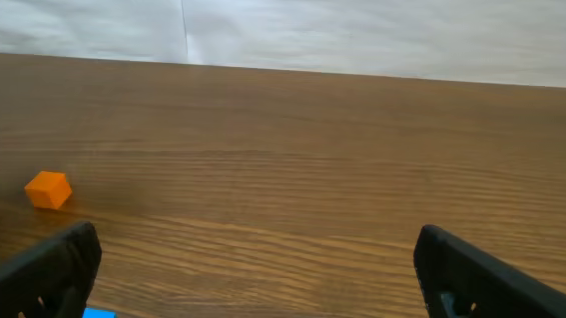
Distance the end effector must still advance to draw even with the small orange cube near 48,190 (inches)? Approximately 7.1in
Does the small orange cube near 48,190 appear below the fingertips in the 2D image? No
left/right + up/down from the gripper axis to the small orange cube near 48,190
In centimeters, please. Left 20.6cm, then down 11.8cm
